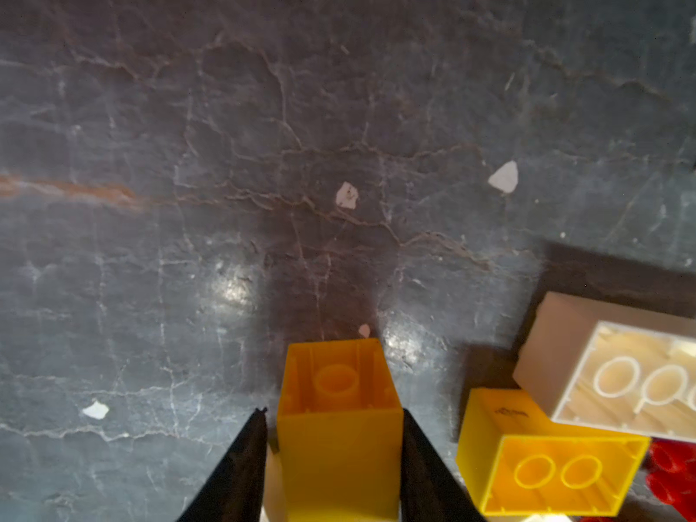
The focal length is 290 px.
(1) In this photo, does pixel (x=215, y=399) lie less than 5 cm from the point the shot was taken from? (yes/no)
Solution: no
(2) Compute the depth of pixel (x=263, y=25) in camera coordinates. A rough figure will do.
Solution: about 7 cm
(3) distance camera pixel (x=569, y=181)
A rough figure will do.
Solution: about 9 cm
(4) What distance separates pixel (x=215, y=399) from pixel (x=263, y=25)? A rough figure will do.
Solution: about 11 cm
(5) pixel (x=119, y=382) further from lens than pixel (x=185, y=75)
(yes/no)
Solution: yes
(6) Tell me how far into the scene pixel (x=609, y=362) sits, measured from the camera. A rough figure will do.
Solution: about 9 cm
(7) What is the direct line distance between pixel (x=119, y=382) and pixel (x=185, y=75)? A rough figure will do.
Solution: about 10 cm
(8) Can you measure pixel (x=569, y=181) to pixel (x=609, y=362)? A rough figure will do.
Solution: about 5 cm
